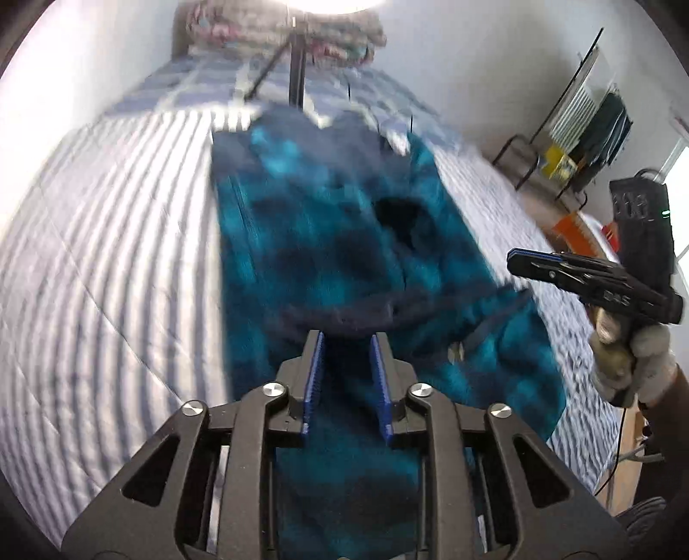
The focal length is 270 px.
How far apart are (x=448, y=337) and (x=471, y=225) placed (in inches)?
9.07

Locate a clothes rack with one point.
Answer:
(593,108)

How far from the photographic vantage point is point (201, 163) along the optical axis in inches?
9.53

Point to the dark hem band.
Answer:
(345, 315)

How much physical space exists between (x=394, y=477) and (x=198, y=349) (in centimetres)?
14.1

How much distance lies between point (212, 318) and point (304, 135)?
0.246 m

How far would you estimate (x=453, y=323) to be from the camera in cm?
17.4

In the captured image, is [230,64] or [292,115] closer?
[292,115]

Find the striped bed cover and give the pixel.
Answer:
(108,258)

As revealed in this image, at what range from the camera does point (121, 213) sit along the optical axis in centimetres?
17.3

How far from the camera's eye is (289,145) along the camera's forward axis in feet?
0.841

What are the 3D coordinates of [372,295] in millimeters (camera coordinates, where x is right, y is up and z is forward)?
(16, -14, 165)

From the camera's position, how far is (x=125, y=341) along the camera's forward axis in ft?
0.414

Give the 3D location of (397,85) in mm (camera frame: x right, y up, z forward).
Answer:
(226, 846, 961)

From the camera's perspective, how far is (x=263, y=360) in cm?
13.6

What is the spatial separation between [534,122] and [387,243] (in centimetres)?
247.4

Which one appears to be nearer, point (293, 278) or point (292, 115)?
point (293, 278)

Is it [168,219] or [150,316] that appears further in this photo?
[168,219]

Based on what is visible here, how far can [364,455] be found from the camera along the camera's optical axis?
118 millimetres

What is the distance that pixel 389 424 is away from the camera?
0.067m

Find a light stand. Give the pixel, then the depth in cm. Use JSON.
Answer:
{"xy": [297, 73], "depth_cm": 36.4}
